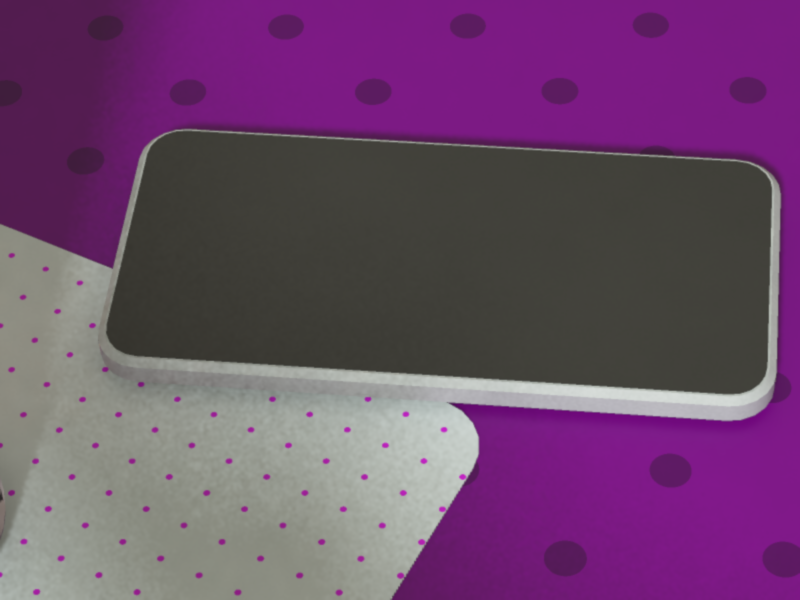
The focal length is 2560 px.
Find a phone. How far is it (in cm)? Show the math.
Location: (449, 274)
Edge pixels: (118, 250), (777, 293)
Apparent size = √((777 - 118)² + (293 - 250)²) = 660 px
Real size ≈ 14.7 cm
Distance from the camera = focal length × real size / apparent size = 2560 × 14.7 / 660 = 57.0 cm
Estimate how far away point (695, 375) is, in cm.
54.7
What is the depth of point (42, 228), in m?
0.593
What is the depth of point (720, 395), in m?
0.544
